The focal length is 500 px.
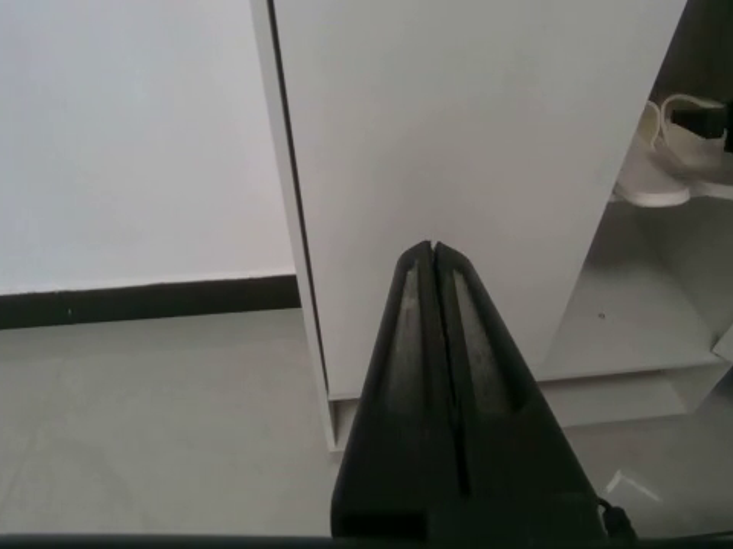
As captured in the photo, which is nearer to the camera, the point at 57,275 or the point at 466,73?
the point at 466,73

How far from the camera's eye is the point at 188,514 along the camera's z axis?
0.56 metres

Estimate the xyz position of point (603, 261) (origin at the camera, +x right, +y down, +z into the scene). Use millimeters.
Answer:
(307, -17, 624)

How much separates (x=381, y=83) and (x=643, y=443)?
1.847 ft

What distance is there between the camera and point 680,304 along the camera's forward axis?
57.7 cm

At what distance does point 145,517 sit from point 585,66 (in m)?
0.61

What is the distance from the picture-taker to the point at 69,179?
1.922 ft

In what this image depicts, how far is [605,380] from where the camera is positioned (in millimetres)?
632

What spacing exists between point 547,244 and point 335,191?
0.557ft

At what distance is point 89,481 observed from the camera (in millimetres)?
587

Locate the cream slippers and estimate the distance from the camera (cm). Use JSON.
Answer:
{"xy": [677, 160], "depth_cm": 41.3}

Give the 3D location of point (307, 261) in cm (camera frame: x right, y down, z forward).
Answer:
(-4.2, -0.9, 35.8)

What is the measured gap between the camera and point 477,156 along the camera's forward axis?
313 millimetres

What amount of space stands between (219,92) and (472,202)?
0.33 m

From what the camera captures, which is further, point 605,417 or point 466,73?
point 605,417

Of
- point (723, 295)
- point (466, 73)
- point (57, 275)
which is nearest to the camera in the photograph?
point (466, 73)

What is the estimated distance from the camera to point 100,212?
61.7 centimetres

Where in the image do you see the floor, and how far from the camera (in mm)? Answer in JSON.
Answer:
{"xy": [106, 412], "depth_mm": 638}

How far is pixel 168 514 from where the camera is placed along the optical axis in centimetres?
56.0
